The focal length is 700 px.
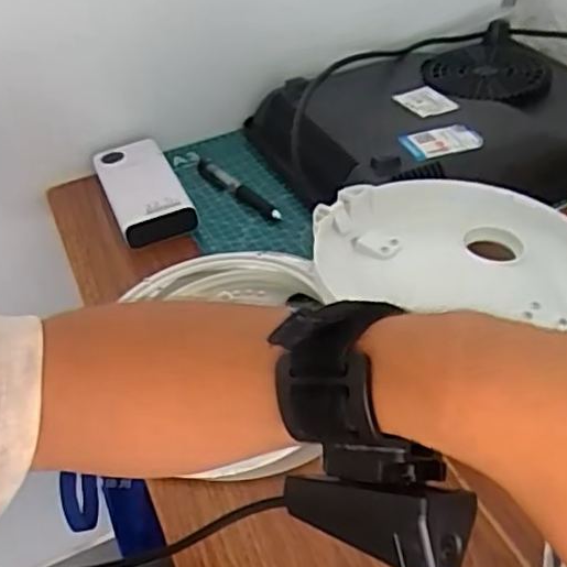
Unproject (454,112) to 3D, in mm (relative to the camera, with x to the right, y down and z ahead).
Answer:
(156, -154, 662)

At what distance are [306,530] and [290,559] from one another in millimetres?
20

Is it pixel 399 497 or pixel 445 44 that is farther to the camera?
pixel 445 44

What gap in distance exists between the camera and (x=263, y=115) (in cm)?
76.2

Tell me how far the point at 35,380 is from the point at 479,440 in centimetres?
19.2

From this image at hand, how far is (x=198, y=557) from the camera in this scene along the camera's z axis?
0.386 metres

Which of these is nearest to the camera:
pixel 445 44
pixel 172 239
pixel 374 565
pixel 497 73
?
pixel 374 565

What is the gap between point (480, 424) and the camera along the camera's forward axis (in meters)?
0.197

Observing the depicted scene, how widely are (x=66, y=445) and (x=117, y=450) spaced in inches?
1.12

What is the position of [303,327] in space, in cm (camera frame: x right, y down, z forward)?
(0.6, 1.4, 22.0)

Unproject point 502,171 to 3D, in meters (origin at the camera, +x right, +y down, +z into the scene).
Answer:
(0.190, -0.095, 0.621)

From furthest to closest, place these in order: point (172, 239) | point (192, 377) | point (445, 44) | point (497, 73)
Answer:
point (445, 44) → point (497, 73) → point (172, 239) → point (192, 377)

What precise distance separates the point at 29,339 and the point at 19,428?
3.9cm

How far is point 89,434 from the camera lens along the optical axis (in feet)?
0.945

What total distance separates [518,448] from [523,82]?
1.933 feet

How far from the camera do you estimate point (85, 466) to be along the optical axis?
31.2cm

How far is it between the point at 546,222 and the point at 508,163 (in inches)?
4.27

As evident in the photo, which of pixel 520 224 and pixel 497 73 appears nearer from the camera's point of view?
pixel 520 224

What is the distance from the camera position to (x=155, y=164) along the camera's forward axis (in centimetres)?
69.9

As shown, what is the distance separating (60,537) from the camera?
1.199 meters

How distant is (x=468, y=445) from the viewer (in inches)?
7.87

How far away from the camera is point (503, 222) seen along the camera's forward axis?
54.2 cm

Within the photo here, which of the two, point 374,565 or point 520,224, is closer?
point 374,565
